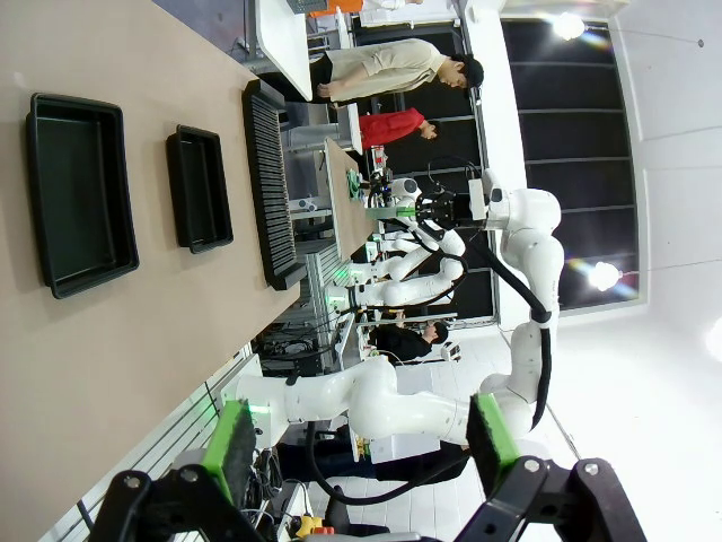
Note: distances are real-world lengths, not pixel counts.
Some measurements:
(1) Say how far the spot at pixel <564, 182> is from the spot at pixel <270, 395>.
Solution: 512.7 centimetres
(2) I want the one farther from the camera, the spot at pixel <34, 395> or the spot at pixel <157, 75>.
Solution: the spot at pixel <157, 75>
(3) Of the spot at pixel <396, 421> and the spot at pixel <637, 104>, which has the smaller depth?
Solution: the spot at pixel <396, 421>
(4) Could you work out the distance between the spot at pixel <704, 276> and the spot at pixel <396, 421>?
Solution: 458.3 centimetres
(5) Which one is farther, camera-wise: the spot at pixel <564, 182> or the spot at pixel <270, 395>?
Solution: the spot at pixel <564, 182>
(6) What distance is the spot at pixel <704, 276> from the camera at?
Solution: 341.4 centimetres
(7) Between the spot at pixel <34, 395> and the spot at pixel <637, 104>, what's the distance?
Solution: 603.3 centimetres
